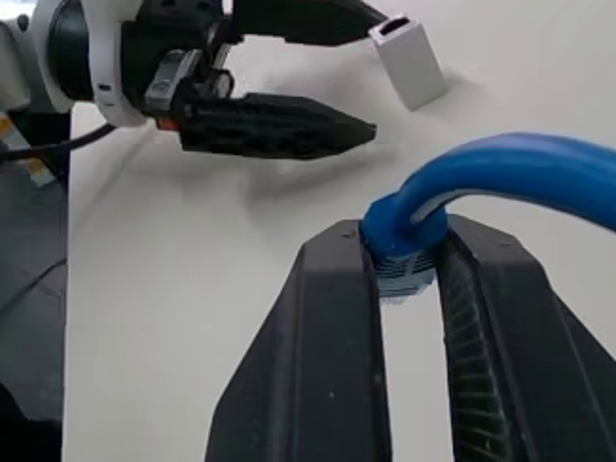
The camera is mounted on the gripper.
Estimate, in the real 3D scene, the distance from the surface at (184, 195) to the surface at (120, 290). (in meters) Estimated: 0.056 m.
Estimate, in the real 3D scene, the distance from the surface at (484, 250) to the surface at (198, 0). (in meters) Estimated: 0.256 m.
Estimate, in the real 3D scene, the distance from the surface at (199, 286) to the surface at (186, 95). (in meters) Estimated: 0.076 m.
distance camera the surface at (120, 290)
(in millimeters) The depth is 313 mm.
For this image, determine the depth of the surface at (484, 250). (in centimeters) The depth is 8.5 cm.
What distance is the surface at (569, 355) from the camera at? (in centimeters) The depth is 6.9 cm.
